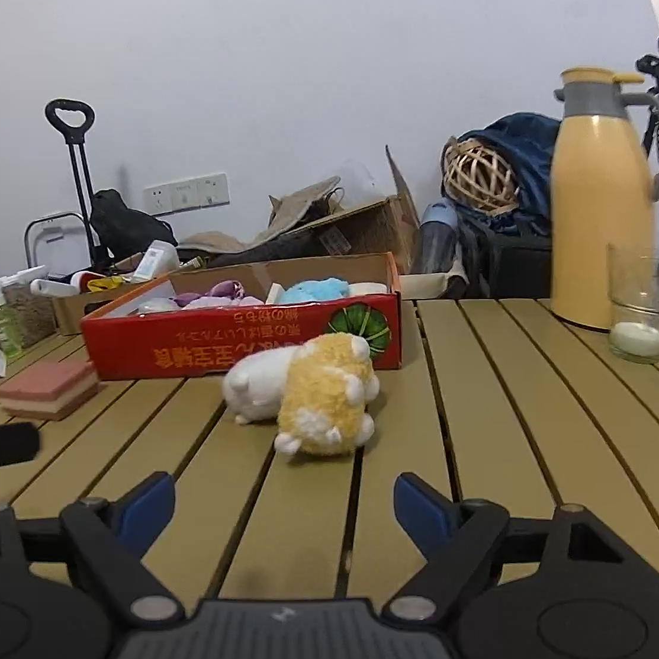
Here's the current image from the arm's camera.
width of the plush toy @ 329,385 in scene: 5.3 cm
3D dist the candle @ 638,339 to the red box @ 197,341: 42.9 cm
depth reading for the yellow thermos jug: 34.4 cm
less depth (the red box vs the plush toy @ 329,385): the plush toy
